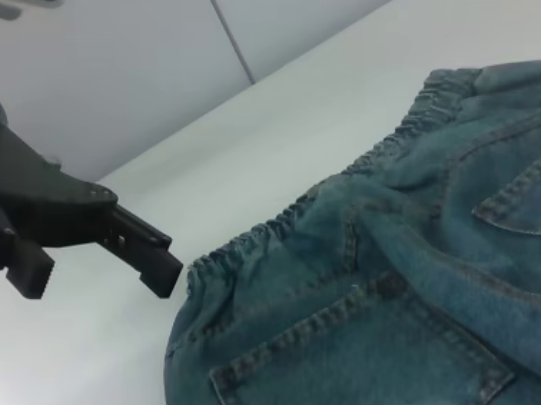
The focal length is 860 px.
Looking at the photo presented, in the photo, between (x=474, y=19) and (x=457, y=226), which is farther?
(x=474, y=19)

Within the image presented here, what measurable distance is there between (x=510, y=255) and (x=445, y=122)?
0.191 m

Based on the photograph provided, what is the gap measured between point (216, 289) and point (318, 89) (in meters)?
0.316

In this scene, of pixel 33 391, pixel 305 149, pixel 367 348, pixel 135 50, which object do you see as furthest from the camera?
pixel 135 50

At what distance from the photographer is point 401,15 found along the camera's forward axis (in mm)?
908

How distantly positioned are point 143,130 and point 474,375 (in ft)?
1.884

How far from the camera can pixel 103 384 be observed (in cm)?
55.1

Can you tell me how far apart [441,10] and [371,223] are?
38.8cm

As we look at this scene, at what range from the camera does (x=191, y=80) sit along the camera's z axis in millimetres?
916

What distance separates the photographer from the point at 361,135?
0.701 metres

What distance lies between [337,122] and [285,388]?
0.331 meters

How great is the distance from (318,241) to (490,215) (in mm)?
114

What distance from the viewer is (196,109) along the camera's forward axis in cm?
93.1

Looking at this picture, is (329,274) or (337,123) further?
(337,123)

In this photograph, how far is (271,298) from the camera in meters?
0.549

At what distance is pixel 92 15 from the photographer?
85.2cm

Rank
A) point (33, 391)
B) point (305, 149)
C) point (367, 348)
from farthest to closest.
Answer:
point (305, 149) → point (33, 391) → point (367, 348)

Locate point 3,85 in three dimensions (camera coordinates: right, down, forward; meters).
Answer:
(-0.263, -0.116, 0.844)

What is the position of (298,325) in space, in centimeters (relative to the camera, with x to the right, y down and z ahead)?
(1.6, 7.3, 51.1)

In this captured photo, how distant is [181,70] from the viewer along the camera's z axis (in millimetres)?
908

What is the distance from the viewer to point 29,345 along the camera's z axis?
0.645 meters

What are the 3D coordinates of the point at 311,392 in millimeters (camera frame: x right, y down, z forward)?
(21, 100, 455)

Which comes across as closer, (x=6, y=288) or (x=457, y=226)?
(x=457, y=226)
